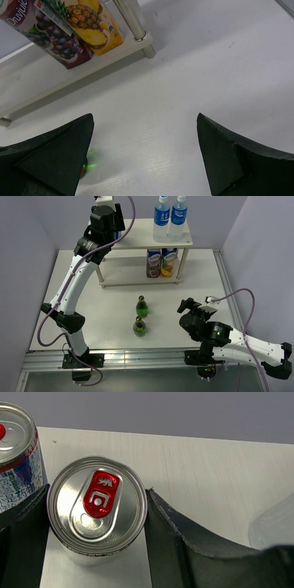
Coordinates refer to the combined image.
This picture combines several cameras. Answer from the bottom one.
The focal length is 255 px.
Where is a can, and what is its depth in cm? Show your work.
Position in the image: (96, 517)
Endpoints: (73, 462), (121, 551)
Span in the image = √((121 - 73)² + (551 - 462)²) = 101 px
True span ≈ 5.1 cm
Depth = focal length · true span / span in the image = 255 · 5.1 / 101 = 12.9 cm
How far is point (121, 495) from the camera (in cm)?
13.3
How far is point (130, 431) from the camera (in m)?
0.52
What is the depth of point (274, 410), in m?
0.46
